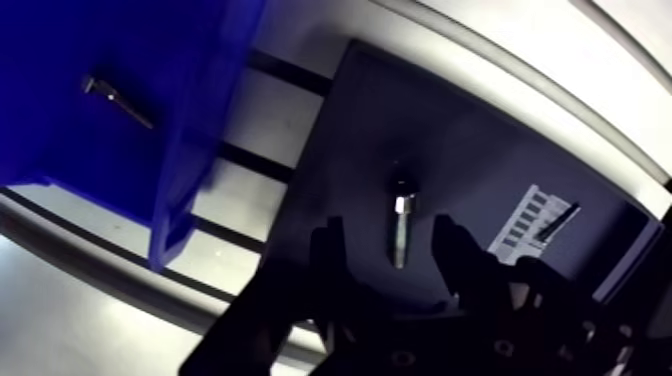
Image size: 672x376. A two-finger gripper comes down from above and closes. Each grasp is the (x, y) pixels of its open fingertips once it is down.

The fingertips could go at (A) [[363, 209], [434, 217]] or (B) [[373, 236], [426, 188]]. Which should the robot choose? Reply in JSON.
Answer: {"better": "A", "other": "slips"}

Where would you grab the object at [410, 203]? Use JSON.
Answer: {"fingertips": [[358, 215], [438, 217]]}

